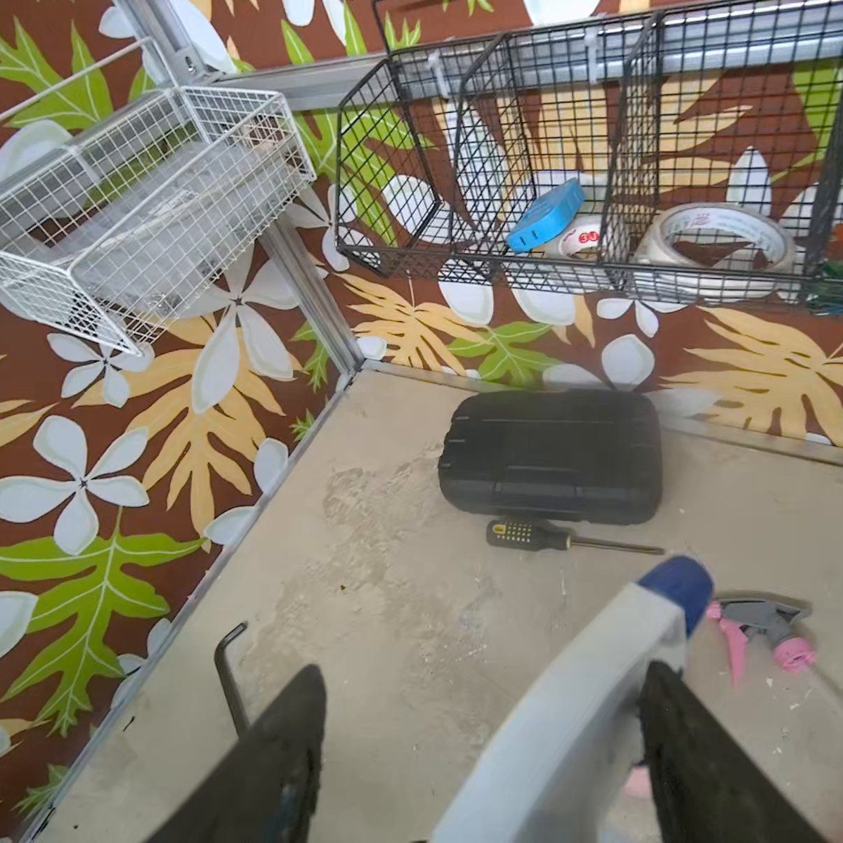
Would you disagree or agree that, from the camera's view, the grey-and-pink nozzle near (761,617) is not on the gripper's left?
agree

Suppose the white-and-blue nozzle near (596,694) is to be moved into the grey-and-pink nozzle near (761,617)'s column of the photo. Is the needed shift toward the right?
yes

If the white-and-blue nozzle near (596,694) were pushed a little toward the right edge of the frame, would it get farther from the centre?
yes

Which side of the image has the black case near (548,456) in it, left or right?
right

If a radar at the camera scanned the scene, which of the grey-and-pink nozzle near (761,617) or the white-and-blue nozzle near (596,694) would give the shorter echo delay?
the white-and-blue nozzle

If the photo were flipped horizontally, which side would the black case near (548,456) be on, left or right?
left

